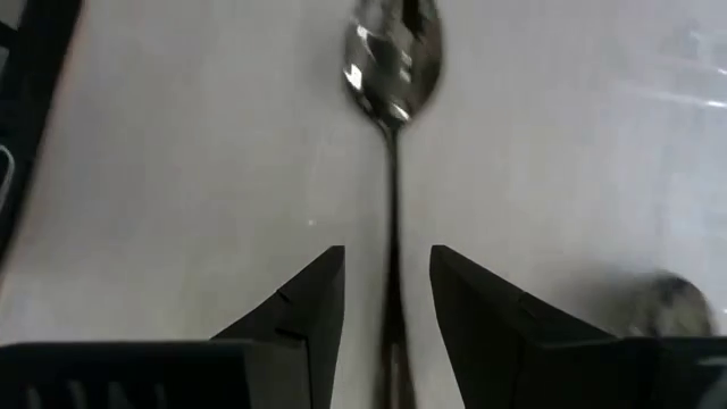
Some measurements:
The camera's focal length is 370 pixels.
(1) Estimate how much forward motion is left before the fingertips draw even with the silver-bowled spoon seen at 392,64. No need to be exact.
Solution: approx. 0.05 meters
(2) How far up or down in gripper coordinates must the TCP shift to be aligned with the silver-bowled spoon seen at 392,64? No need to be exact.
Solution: up by 0.06 meters
